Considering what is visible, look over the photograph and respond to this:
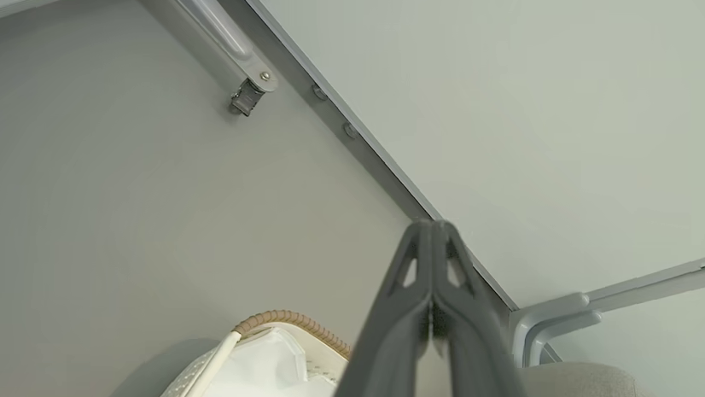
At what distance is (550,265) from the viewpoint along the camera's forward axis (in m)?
0.86

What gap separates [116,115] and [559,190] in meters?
0.74

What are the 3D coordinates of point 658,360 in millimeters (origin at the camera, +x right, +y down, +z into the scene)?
(764, 403, 888)

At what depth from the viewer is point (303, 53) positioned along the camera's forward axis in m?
0.83

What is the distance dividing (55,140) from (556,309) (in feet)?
3.18

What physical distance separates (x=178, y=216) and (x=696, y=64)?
2.611 feet

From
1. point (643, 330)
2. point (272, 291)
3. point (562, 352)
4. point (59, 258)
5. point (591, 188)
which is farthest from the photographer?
point (562, 352)

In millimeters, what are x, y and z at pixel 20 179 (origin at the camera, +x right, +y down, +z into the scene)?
(-361, -19, 503)

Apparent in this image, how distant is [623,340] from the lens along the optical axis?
2.946ft

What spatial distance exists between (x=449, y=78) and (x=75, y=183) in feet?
1.88

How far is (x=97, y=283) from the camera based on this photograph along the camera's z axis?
1.645ft

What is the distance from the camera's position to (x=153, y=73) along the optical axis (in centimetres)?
69.2

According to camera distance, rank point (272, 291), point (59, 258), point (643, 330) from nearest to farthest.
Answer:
point (59, 258) < point (272, 291) < point (643, 330)

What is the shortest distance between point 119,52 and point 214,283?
0.37 meters

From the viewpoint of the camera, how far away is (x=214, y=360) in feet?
1.14

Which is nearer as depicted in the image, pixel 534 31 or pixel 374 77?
pixel 534 31

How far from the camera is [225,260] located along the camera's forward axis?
2.029 ft

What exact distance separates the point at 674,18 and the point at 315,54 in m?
0.59

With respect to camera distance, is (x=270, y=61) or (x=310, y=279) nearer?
(x=310, y=279)

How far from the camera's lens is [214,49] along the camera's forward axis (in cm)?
79.8

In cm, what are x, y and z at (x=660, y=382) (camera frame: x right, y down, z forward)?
(80.4, 47.8, 92.1)

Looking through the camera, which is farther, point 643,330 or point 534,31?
point 643,330

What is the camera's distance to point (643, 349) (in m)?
0.89
